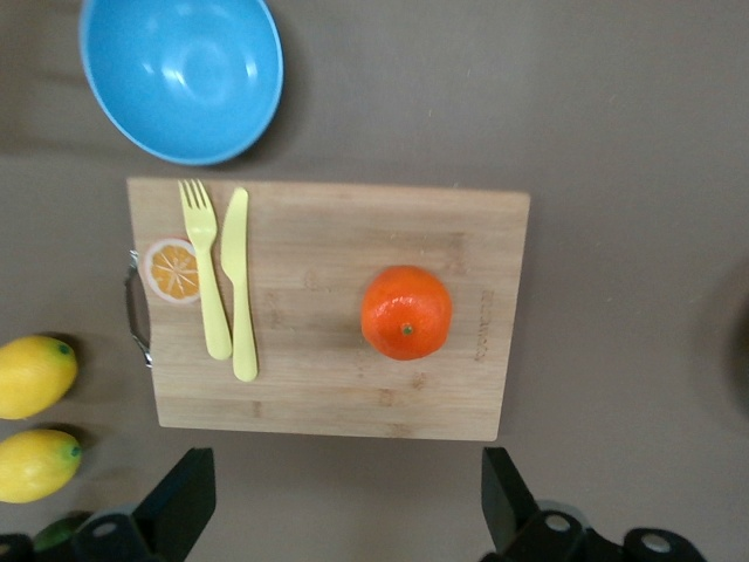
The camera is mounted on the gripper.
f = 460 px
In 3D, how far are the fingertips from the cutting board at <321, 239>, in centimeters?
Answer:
23.8 cm
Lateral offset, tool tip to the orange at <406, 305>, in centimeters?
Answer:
Right by 3.1 cm
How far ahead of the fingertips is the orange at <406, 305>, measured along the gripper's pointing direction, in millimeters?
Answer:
175 mm
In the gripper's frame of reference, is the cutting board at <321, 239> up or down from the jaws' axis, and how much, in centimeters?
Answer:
Up by 8.2 cm
